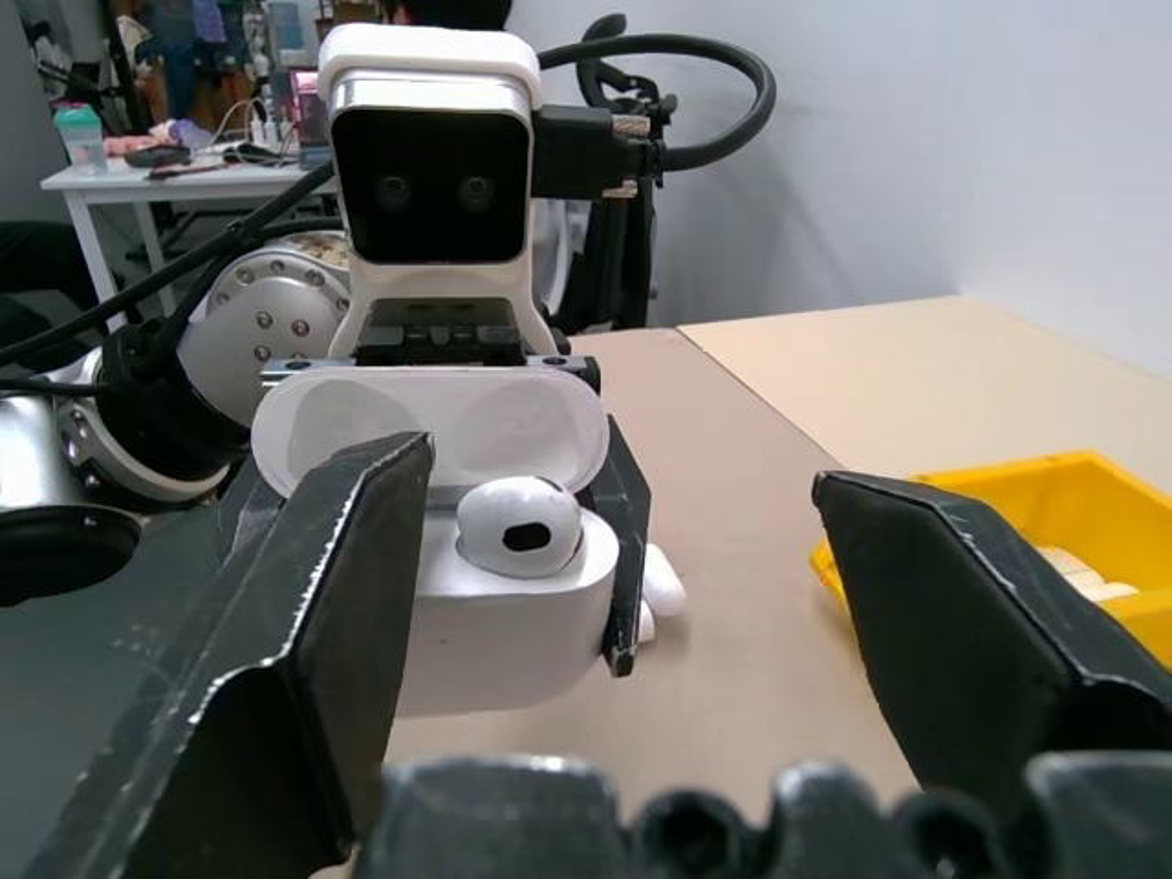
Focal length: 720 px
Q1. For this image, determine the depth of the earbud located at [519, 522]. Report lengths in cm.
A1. 10.3 cm

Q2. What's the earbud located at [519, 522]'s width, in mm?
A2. 18 mm

